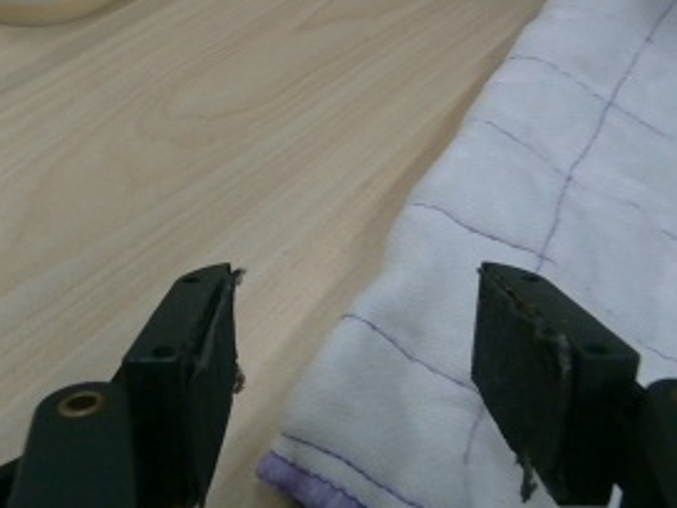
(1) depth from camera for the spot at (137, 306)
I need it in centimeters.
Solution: Around 14.5 centimeters.
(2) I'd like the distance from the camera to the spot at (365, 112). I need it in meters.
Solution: 0.198 meters from the camera.
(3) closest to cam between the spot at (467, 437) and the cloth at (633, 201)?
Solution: Going with the spot at (467, 437).
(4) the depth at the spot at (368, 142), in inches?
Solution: That's 7.5 inches.
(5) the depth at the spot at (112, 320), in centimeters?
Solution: The camera is 14.2 centimeters from the spot at (112, 320).
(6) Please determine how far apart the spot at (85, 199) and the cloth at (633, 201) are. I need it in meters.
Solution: About 0.175 meters.
